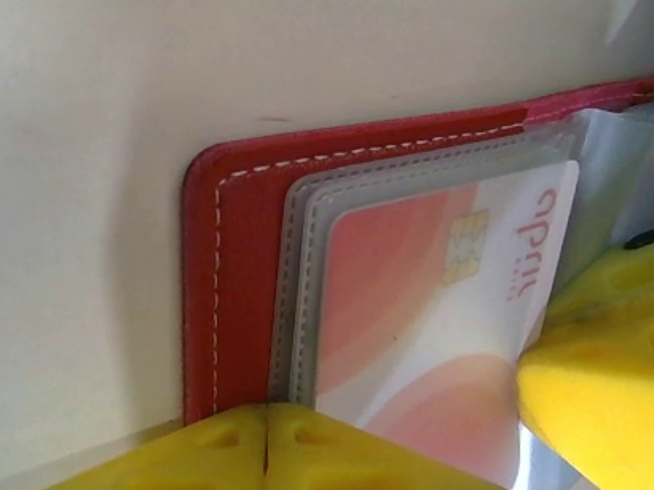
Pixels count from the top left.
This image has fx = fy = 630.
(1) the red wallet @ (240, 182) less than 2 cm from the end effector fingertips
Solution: no
